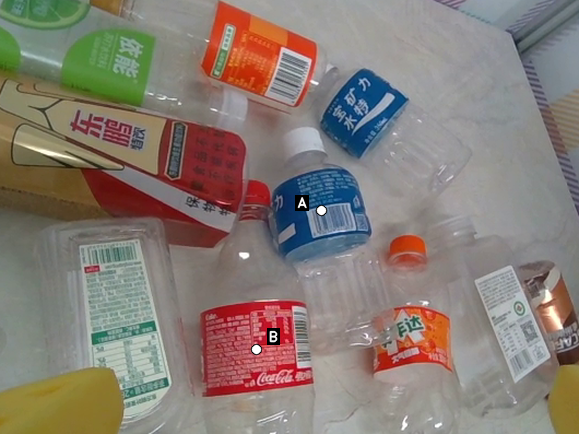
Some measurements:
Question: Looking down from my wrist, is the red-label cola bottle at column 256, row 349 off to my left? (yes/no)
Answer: Yes.

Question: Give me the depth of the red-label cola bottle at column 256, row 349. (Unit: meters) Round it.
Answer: 0.22 m.

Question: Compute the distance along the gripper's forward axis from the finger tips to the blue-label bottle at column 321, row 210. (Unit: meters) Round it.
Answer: 0.18 m.

